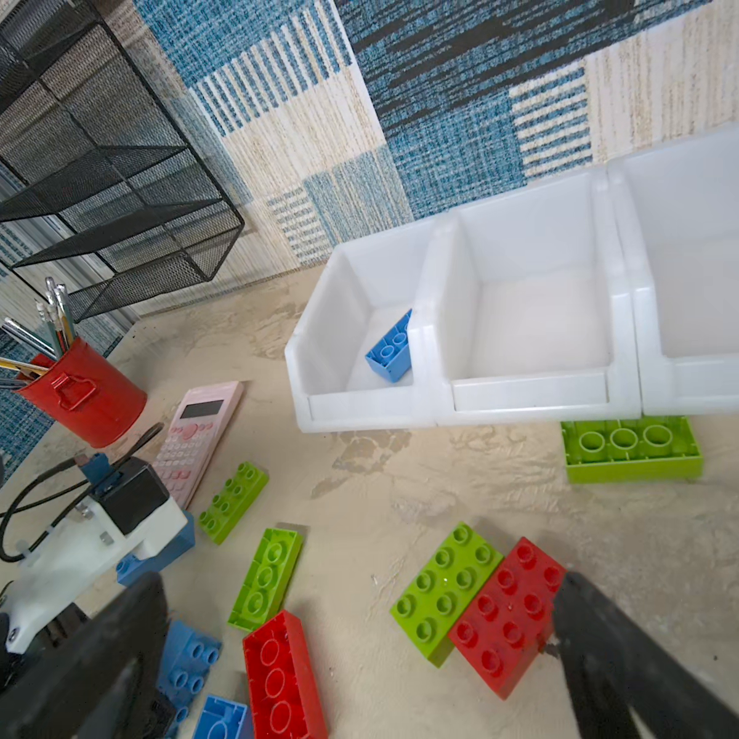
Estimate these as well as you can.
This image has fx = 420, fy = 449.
If someone denied that the green lego near (242, 486) is farther from the camera than the red lego near (501, 632), would they be wrong or right?
wrong

If the only one of the green lego near (242, 486) and the green brick near (440, 593) left unmoved is the one nearest the lens, is the green lego near (242, 486) left unmoved?
no

